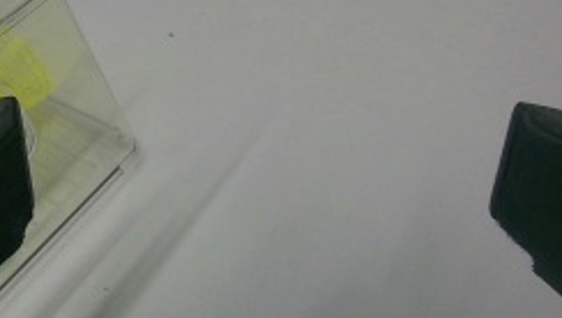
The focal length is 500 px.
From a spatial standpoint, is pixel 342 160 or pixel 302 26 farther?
pixel 302 26

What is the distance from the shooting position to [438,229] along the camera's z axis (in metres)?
0.159

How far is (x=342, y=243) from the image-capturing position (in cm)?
16.0

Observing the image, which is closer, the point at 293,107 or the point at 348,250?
the point at 348,250

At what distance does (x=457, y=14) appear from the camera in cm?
22.5

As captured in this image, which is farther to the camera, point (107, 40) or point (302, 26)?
point (107, 40)

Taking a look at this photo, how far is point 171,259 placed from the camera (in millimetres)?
165

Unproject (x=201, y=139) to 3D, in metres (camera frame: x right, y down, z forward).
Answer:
(-0.032, -0.008, 0.199)

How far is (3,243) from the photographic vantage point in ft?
0.259

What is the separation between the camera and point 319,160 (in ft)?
0.602

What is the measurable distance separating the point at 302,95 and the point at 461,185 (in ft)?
0.234

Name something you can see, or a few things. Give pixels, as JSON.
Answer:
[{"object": "clear plastic box", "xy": [65, 49]}]

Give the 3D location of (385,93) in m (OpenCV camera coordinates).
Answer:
(0.040, -0.026, 0.201)

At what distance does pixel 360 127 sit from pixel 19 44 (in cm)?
12.0

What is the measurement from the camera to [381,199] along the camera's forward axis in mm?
169

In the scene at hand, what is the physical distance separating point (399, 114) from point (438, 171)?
0.097ft

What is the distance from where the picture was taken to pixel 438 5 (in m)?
0.232

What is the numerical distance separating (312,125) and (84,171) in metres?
0.087
